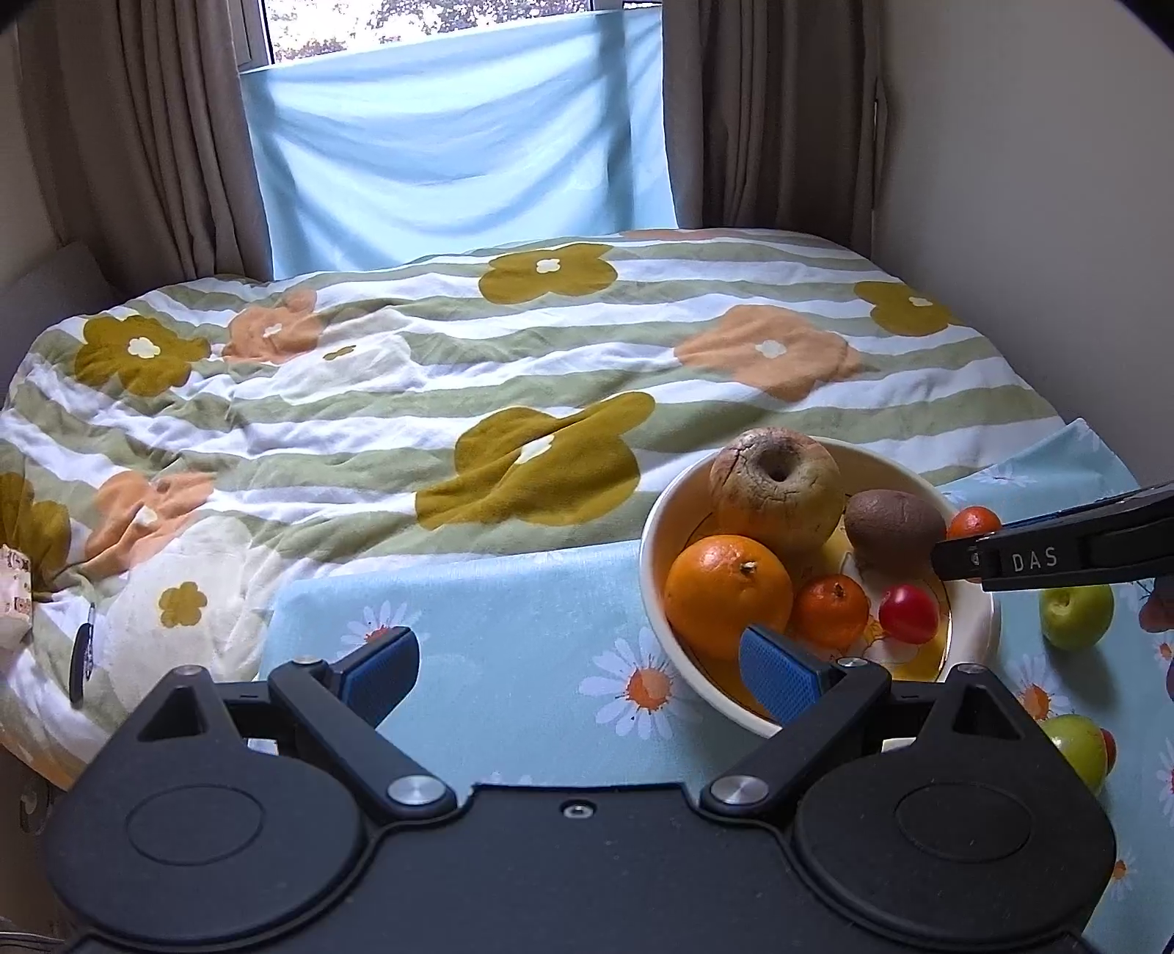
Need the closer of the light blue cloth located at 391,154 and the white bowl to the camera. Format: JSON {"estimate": "white bowl"}
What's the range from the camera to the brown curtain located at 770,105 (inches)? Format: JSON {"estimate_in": 40.4}
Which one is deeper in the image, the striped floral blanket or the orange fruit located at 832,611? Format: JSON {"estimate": "striped floral blanket"}
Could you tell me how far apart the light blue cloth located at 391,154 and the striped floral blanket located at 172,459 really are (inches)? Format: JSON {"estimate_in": 37.7}
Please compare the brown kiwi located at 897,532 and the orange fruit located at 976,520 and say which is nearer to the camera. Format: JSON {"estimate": "orange fruit"}
